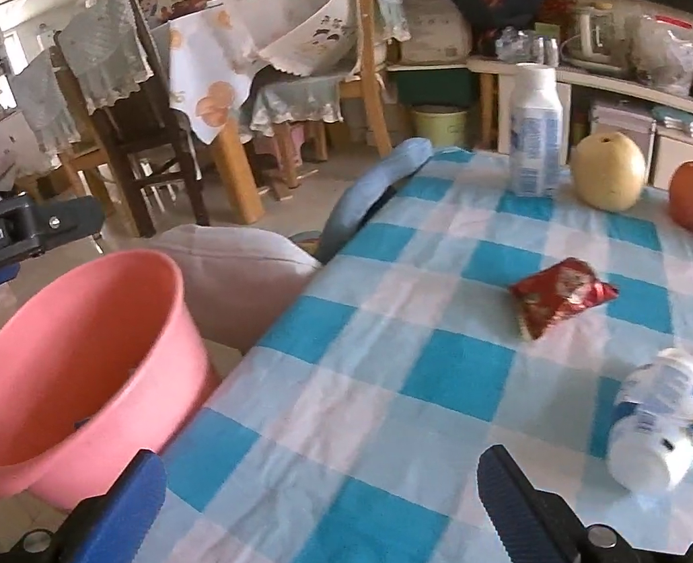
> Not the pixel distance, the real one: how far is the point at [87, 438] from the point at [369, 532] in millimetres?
149
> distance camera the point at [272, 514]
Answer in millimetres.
175
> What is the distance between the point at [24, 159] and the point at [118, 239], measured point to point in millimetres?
1763
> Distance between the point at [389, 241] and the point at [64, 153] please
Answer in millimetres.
1759
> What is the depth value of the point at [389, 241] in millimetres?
353
